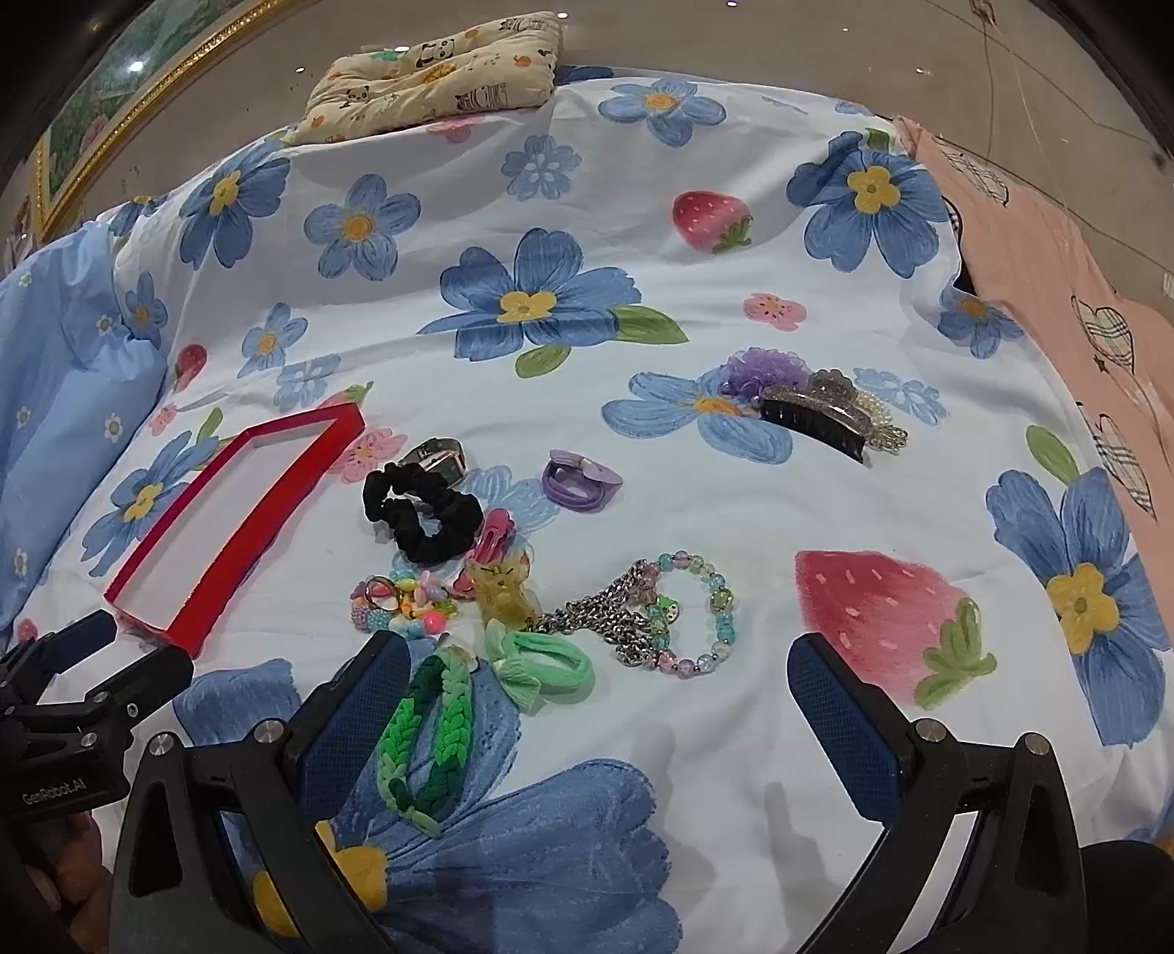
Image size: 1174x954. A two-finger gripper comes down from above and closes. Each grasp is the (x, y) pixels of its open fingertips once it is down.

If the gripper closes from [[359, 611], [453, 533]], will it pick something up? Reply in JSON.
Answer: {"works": false, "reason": "finger_hits_object"}

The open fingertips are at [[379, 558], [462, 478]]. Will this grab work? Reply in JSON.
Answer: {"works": true}

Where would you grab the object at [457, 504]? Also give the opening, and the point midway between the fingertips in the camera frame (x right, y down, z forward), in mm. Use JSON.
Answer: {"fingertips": [[376, 548], [456, 480]], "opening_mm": 76, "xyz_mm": [-118, 6, 281]}

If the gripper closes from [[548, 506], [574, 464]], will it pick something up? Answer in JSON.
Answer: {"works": true}

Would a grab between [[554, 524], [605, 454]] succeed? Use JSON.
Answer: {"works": true}

